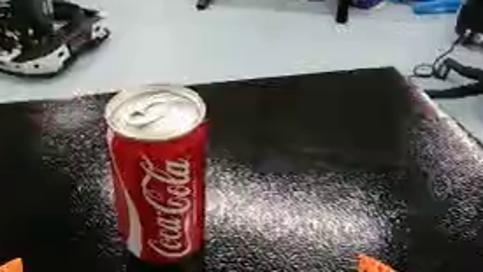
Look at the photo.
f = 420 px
the red soda can distance from lens:
237 mm.
the red soda can est. width:
54 mm.
longest side of the red soda can:
112 mm.
